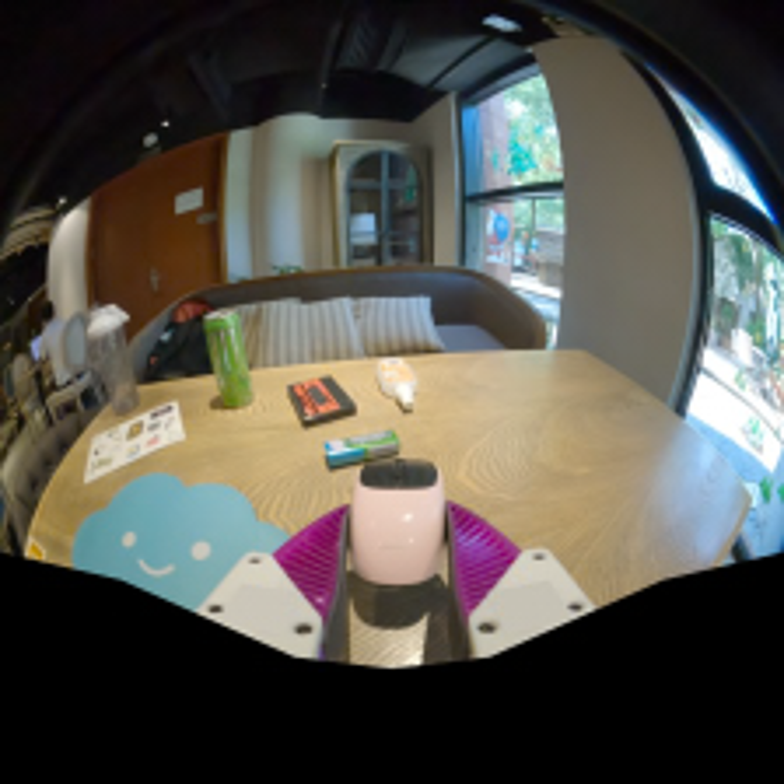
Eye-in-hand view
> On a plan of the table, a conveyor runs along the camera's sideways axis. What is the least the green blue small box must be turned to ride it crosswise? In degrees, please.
71
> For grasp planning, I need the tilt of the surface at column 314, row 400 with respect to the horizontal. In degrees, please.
0
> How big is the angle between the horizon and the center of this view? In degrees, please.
28
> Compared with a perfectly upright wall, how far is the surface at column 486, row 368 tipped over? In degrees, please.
90
